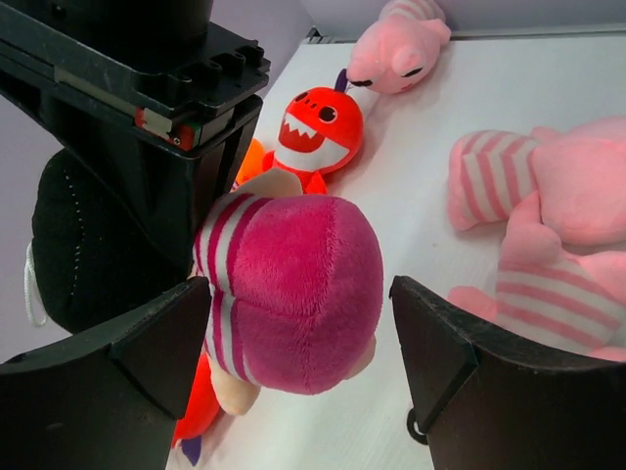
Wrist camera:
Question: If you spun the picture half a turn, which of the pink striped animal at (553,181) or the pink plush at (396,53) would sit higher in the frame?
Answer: The pink striped animal.

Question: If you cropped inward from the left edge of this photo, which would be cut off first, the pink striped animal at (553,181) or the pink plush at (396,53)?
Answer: The pink plush.

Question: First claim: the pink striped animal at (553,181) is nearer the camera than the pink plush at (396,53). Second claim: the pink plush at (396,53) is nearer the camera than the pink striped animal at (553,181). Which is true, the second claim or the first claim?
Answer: The first claim.

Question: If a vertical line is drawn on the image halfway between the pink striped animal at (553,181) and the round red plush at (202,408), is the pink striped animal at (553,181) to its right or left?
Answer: Right.

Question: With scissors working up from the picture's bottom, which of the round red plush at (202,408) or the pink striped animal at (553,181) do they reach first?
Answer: The round red plush.

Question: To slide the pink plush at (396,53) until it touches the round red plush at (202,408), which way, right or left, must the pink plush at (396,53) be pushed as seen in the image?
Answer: Left.

